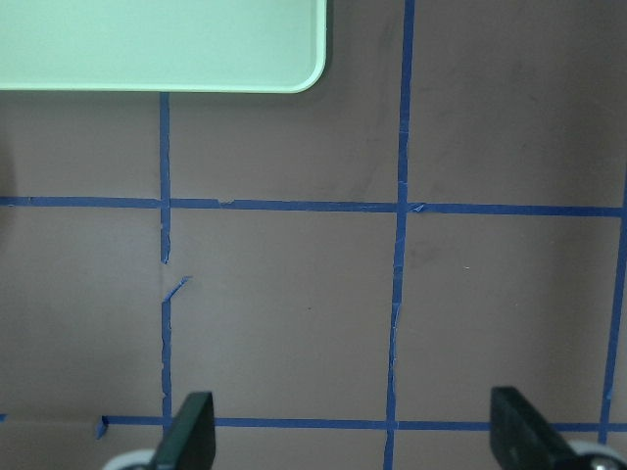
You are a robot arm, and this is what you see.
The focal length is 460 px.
(1) How far back from the lens is pixel (23, 371), in metres? No need to be exact.
Solution: 0.49
(2) At what distance from the camera does pixel (170, 226) appear, in metres? No need to be exact.
Solution: 0.47
(3) From the camera, how far is pixel (177, 341), in metres? No need to be exact.
Solution: 0.48
(4) In this photo, does pixel (64, 208) lie less than 0.19 m from the point the shot was taken from?
Solution: no
(5) Pixel (474, 211) from pixel (501, 304), distance, in metres? No need to be exact.
Solution: 0.10
(6) Along the viewing direction, how far away is pixel (246, 163), in metres? No need to be exact.
Solution: 0.46
(7) Could you estimate how far pixel (474, 211) is from the camera, in metres? No need to be exact.
Solution: 0.47
